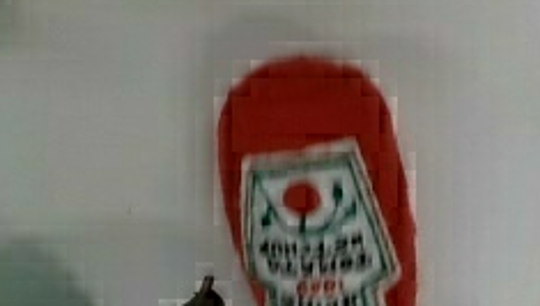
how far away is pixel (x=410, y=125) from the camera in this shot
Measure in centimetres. The depth is 30.1 centimetres.
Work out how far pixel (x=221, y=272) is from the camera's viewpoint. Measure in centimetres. About 29.3 centimetres from the camera.
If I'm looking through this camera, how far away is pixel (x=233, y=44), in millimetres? 304 millimetres from the camera.
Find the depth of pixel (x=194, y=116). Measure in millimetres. Pixel (x=194, y=116) sits about 299 millimetres away.
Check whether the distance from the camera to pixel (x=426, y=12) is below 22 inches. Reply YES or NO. YES
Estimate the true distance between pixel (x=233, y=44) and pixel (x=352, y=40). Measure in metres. I'd say 0.051 metres.
